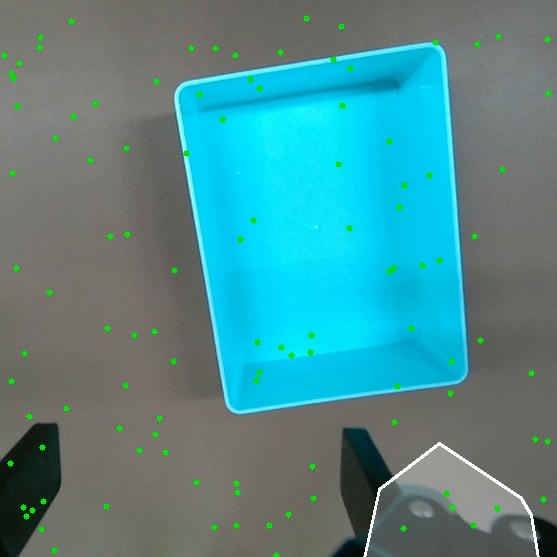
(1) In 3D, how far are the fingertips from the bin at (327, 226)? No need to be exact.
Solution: I'd put it at 0.41 metres.
